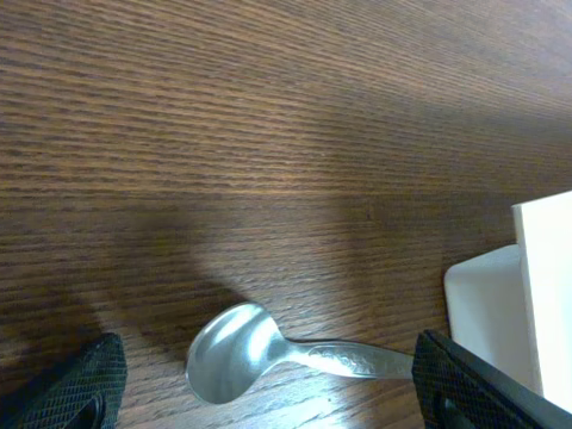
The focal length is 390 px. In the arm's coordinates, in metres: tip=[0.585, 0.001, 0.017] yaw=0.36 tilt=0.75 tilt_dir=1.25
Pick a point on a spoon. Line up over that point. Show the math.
Spoon: at (240, 344)
Going straight down, the gripper lands at: (231, 336)
Offset right in the image ≈ 0.003 m
Offset up in the image ≈ -0.002 m
Image right, in the arm's axes = (cos(yaw), sin(yaw)) = (cos(0.36), sin(0.36)) = (0.936, 0.352)
Image up, in the arm's axes = (-sin(yaw), cos(yaw)) = (-0.352, 0.936)
Move = offset right × image right + offset up × image up = 0.003 × (0.936, 0.352) + (-0.002) × (-0.352, 0.936) = (0.004, -0.001) m
Target = tip + move = (0.585, 0.001) + (0.004, -0.001) = (0.589, 0.000) m
Distance to move = √(0.004² + (-0.001)²) = 0.004 m
Already lined up (within 0.02 m)? 0.004 < 0.02, so yes
